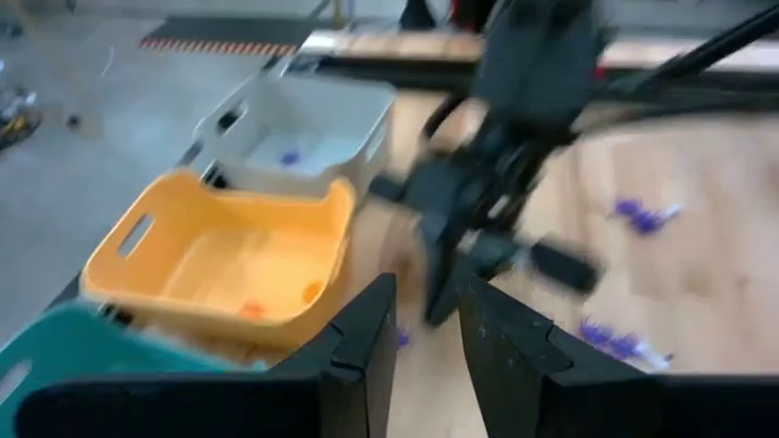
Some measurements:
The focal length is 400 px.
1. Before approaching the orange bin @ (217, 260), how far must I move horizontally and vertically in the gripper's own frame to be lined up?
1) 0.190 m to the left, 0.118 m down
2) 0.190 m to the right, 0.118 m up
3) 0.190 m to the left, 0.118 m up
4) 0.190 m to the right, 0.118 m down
1
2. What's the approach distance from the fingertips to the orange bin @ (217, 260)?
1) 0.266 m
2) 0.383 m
1
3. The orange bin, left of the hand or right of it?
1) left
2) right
1
